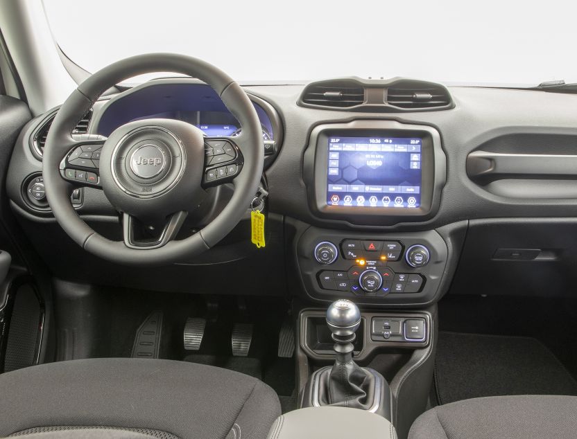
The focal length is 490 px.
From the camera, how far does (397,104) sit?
134cm

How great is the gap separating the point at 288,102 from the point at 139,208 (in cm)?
56

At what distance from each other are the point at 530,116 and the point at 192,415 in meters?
1.13

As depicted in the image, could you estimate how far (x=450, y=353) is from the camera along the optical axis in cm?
193

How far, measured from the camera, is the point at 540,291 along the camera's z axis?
1.56 metres

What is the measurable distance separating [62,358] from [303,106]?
1.22 meters

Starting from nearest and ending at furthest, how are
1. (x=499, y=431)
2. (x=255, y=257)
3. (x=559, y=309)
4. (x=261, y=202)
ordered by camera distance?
(x=499, y=431) < (x=261, y=202) < (x=255, y=257) < (x=559, y=309)

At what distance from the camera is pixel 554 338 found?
1.85 m

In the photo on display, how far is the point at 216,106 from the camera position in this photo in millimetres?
1508

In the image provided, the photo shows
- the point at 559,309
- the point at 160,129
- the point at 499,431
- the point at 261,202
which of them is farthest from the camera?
the point at 559,309

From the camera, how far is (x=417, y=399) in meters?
1.48

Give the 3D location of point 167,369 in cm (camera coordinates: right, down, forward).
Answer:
(-27, 33, 108)

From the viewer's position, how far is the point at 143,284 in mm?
1647

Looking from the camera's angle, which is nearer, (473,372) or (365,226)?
(365,226)

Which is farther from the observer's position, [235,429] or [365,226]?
[365,226]

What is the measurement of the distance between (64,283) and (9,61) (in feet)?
2.49

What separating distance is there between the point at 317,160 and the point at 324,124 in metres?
0.10

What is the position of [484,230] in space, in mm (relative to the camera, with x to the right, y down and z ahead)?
(549, 30, 1369)

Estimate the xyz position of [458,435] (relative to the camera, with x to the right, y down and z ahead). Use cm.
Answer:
(31, 40, 90)

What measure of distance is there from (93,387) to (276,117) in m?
0.80

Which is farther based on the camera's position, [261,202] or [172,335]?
[172,335]

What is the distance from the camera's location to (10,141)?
1.45m

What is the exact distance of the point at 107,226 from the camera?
1452 mm
